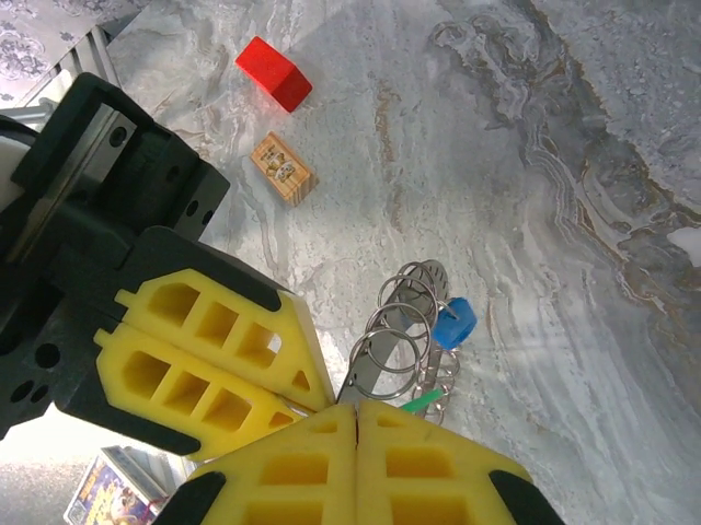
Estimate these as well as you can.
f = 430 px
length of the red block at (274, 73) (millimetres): 64
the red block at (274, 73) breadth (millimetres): 31
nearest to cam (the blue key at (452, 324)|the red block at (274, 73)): blue key
